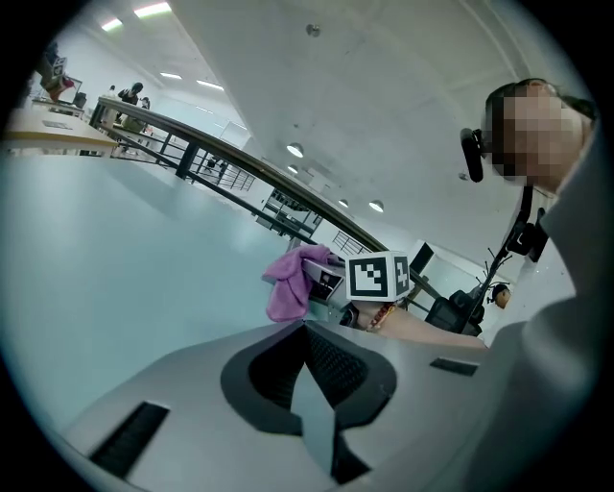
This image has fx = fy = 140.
> Between the surface at <345, 122> and the surface at <299, 293>, what's closest to the camera? Tell me briefly.
Looks like the surface at <299, 293>.
> Estimate depth: the cloth at <285, 285>. Roughly is fine. Answer in a sentence.
The cloth at <285, 285> sits about 0.3m away.
> Ranking the surface at <366, 283> and the surface at <266, 118> by distance from the camera, which comes out farther? Tell me briefly.
Farther: the surface at <266, 118>
> What's the camera's distance to the surface at <352, 233>? Roughly is fine. Tell me briefly.
0.8m from the camera.
> Range to the surface at <224, 134>? Roughly is fine. Tell me briefly.
Depth: 3.9m.
> Please verify whether the lens is less than 7m from the surface at <339, 126>. Answer yes or no.
Yes.
> Any idea how far the surface at <352, 233> is from the cloth at <285, 285>? Roughly is fine. Answer in a sentence.
I get 0.7m.
> Please compute the straight-line distance between the surface at <339, 126> and the surface at <299, 293>. Roughly is fine. Tell me briefly.
approx 4.3m
